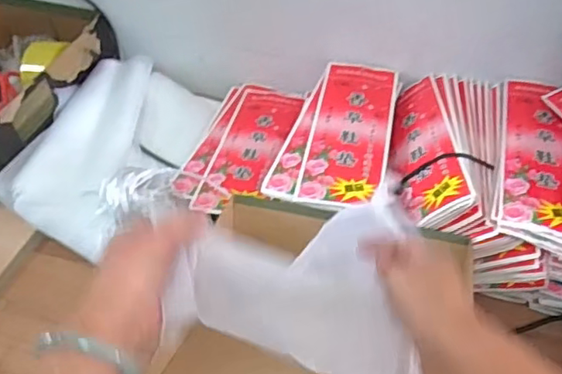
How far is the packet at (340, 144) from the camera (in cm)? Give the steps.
Opposite edges: (367, 66), (333, 207)
Physical size ~ 22.1 cm
Size in pixels = sqrt((367 - 333)**2 + (207 - 66)**2) = 145 px
Focal length ~ 570 px
Depth = focal length * physical size / size in pixels = 570 * 22.1 / 145 = 86.9 cm
